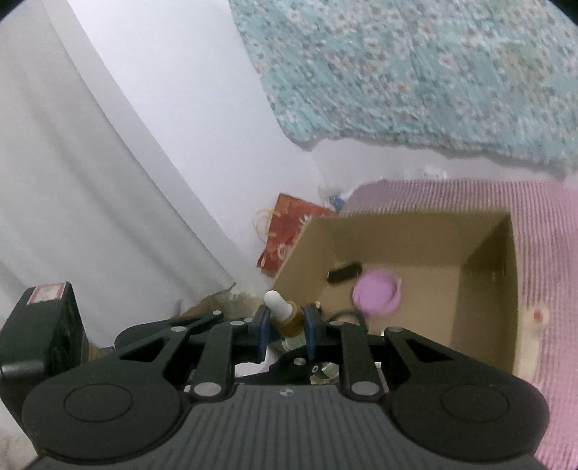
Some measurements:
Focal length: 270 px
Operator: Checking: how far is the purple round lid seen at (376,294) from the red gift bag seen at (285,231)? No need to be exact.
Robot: Approximately 574mm.
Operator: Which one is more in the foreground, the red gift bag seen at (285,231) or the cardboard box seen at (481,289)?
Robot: The cardboard box.
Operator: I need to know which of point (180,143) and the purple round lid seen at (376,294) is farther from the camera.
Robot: Point (180,143).
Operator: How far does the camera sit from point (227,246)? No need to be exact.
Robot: Approximately 1019mm.
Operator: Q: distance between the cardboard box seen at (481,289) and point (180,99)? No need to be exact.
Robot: Approximately 929mm.
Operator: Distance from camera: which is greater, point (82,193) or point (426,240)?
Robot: Point (82,193).
